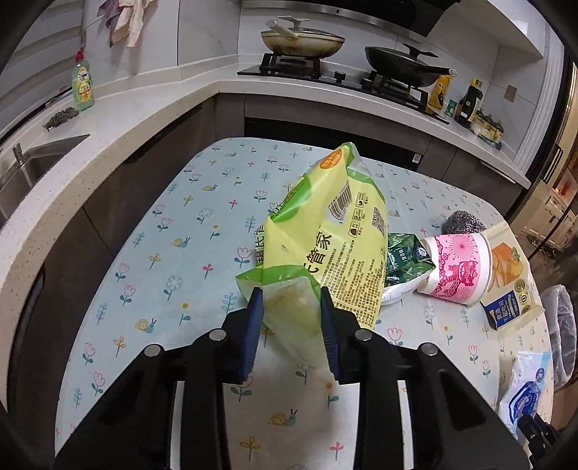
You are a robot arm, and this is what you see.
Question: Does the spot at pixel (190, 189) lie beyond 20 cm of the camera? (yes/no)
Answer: Yes

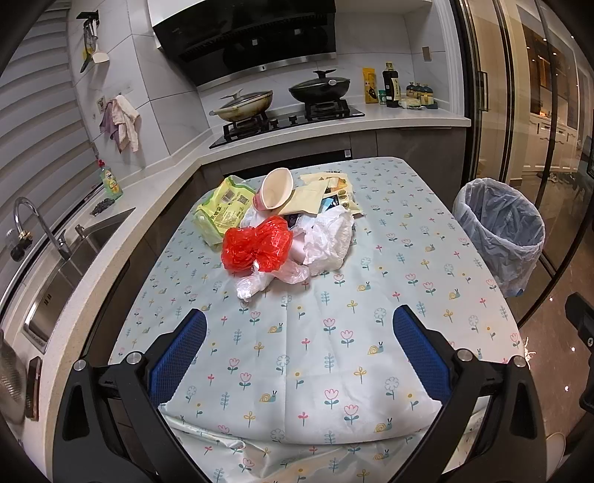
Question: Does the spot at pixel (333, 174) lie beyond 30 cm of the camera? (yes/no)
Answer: Yes

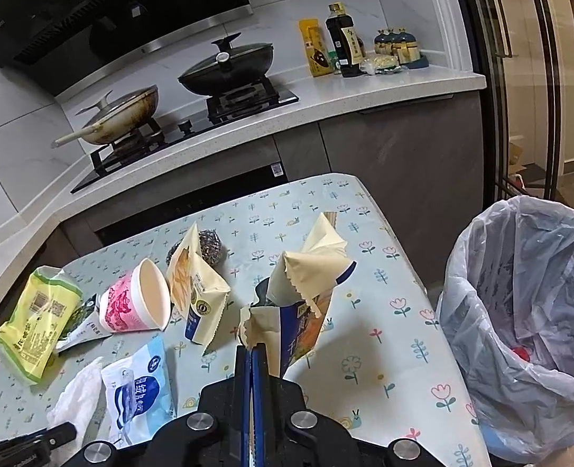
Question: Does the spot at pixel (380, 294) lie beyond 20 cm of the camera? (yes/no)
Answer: Yes

